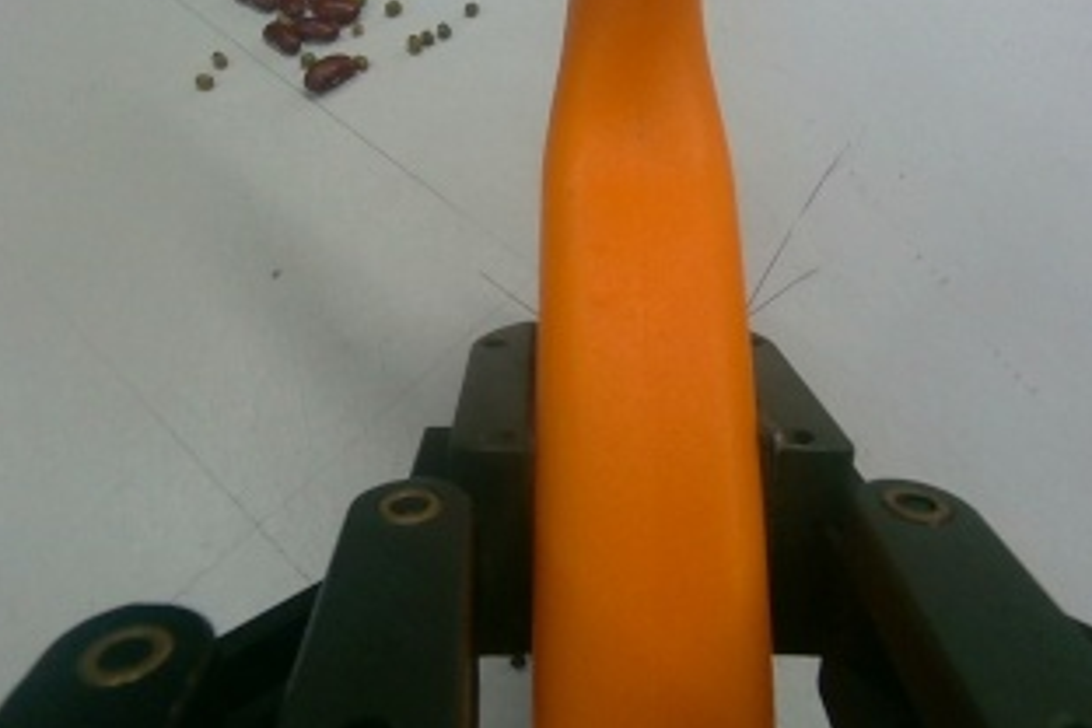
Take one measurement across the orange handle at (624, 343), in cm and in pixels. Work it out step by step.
True size ≈ 2.2 cm
Endpoints: (540, 343), (747, 343)
Size in pixels = 747 − 540 = 207 px
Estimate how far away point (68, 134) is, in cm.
22.2
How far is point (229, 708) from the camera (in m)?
0.062
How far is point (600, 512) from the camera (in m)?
0.074
